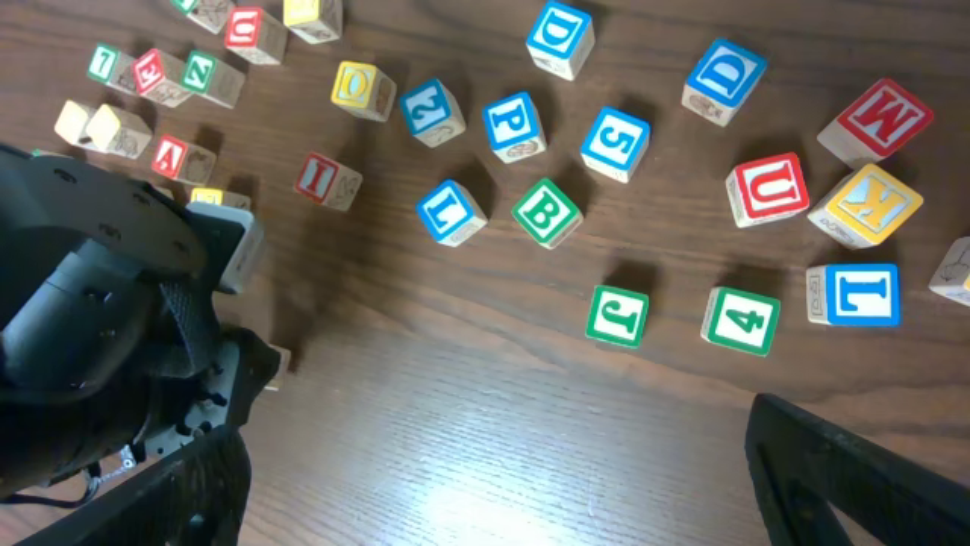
Query: how far r the fingers from the yellow block seen at column 355, row 73
Measure in centimetres. Digits only.
Result: 30.5
Query: Work out how the tool tip must move in its own frame to touch the blue-framed cube seen at column 729, row 70. Measure in centimetres. Digits only. Positive means left and up and forward.
Result: -13.3, 6.0, 21.3
